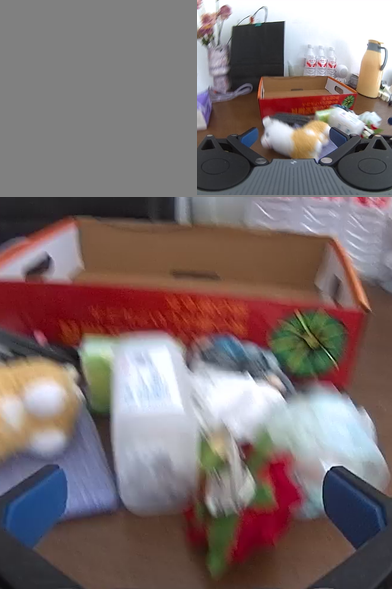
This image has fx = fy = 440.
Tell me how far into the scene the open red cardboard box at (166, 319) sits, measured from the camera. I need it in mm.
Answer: 330 mm
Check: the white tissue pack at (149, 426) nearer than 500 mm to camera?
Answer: Yes
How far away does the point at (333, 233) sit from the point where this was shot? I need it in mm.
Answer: 529 mm
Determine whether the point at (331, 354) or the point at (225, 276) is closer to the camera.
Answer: The point at (331, 354)
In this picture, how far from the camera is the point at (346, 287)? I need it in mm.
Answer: 369 mm
